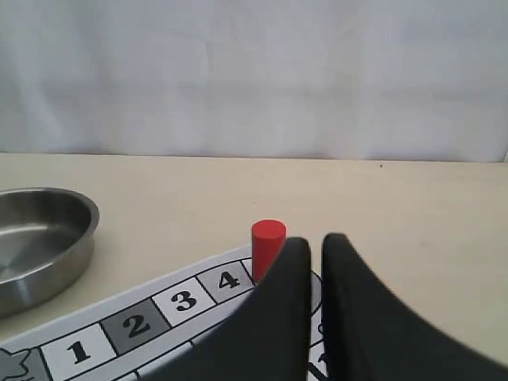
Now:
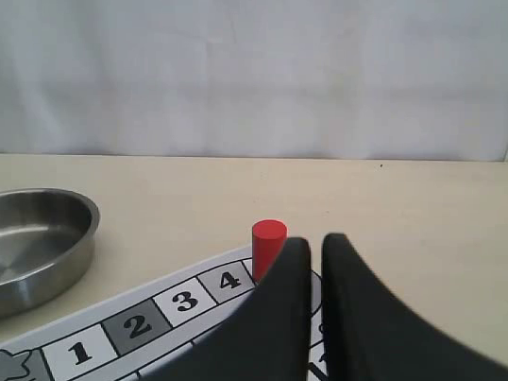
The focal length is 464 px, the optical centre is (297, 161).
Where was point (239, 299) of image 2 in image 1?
[238, 299]
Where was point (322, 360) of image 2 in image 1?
[321, 360]
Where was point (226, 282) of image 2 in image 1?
[225, 281]
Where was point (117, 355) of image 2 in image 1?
[116, 355]
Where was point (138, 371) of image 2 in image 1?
[136, 370]
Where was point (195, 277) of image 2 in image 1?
[195, 277]
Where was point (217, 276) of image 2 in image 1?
[216, 276]
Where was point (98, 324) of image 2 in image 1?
[97, 324]
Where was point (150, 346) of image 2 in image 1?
[149, 345]
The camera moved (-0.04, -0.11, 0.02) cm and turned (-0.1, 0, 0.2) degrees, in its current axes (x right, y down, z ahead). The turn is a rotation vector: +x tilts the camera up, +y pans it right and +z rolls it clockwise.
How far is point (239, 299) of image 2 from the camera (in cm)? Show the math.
Same point in image 1: (238, 299)
Lens distortion: small
With the camera's turn undone = (238, 299) rotated by (0.1, 0, -0.2) degrees = (239, 298)
Shift in y = 298 - 299 = -1 px, too small to triangulate
Depth ~ 43.8 cm
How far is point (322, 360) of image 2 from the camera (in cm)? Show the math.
Same point in image 1: (321, 360)
Lens distortion: small
With the camera's turn undone = (321, 360) rotated by (0.1, 0, -0.2) degrees = (322, 359)
Shift in y = 359 - 360 = -1 px, too small to triangulate
Depth ~ 37.6 cm
